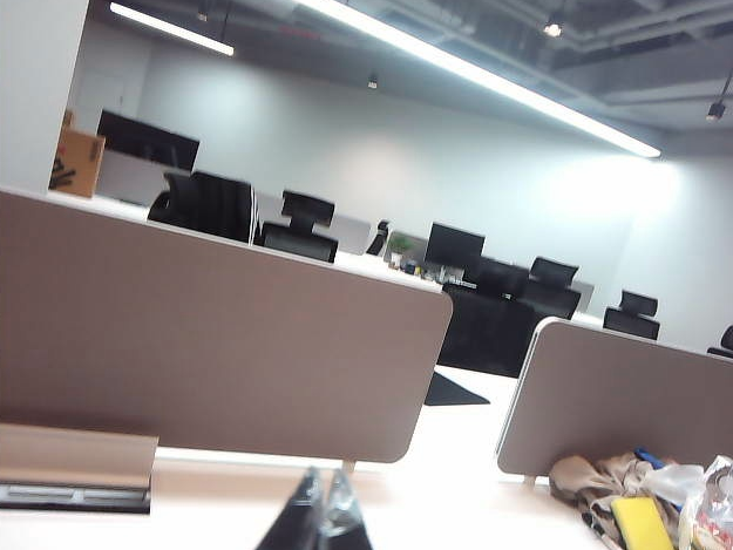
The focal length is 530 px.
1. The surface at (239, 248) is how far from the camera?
Approximately 75.6 centimetres.
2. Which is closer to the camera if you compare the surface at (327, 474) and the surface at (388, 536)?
The surface at (388, 536).
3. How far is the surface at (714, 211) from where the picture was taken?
Approximately 481.2 centimetres.
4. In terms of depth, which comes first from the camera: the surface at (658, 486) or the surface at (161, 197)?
The surface at (658, 486).
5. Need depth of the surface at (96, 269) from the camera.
Approximately 69.9 centimetres.
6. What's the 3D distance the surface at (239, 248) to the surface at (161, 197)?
Approximately 209.5 centimetres.
